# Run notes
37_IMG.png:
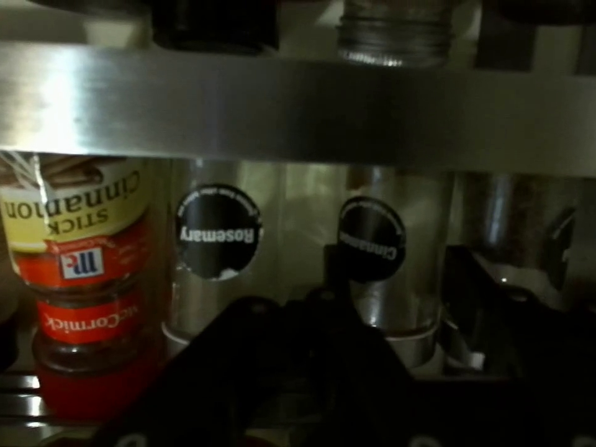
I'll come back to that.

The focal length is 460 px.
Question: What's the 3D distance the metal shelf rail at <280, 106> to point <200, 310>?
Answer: 7.6 centimeters

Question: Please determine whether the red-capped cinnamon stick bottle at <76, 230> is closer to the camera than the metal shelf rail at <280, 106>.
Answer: no

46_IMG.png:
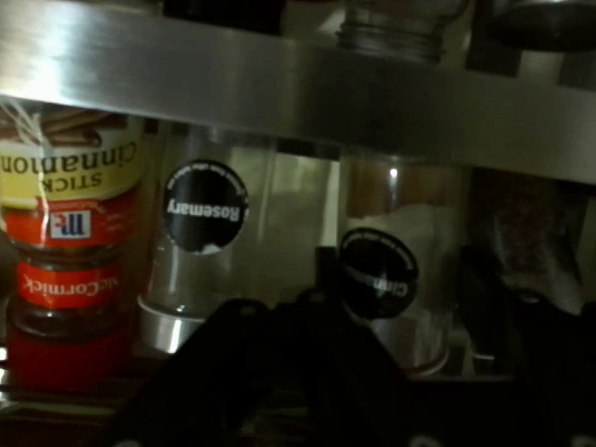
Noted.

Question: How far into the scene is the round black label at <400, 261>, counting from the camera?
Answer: 14.3 centimeters

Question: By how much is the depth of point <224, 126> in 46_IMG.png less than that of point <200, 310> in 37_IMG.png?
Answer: 3.4 centimeters

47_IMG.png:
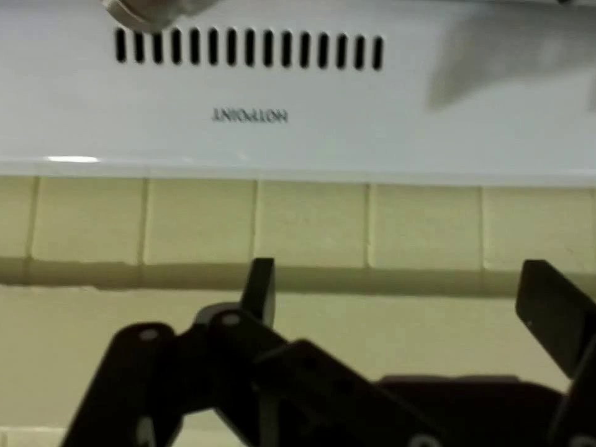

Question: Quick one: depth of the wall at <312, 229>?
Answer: 33.0 centimeters

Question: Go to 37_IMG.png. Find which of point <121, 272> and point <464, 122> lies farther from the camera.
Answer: point <121, 272>

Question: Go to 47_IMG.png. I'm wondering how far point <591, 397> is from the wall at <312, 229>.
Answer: 25.5 centimeters

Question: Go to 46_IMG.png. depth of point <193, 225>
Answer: 15.0 centimeters

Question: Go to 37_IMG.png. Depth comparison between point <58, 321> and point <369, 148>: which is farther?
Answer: point <58, 321>

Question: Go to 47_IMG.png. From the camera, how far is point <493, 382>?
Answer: 9.5 centimeters

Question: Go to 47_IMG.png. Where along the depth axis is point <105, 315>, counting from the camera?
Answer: 31.1 centimeters

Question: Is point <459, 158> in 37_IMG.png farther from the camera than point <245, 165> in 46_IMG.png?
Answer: no

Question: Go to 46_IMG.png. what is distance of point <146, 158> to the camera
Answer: 16.3 centimeters

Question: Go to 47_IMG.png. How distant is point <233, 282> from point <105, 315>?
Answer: 8.8 centimeters

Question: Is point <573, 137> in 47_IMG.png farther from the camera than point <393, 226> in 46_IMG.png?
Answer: yes

